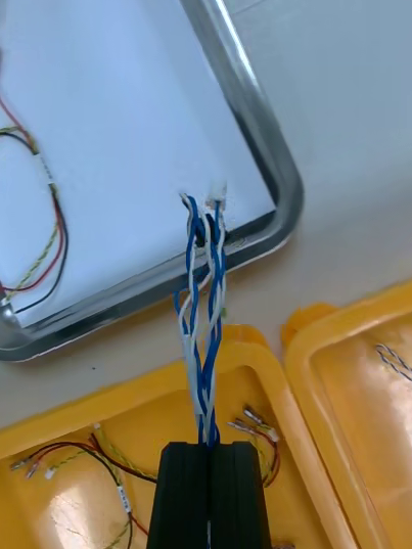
how about the metal tray at (x=280, y=187), is it farther than 120 millimetres from the camera
yes
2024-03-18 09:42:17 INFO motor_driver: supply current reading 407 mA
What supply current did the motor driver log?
The motor driver logged a supply current of 407 mA.
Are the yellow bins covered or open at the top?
Open at the top
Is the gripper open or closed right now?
The gripper is closed.
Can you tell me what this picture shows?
A black gripper holds a bundle of twisted blue and white wires above a metal-rimmed tray and yellow bins that contain more wires.
Check: the surface at (x=181, y=355) nearer than 750 millimetres to camera?
yes
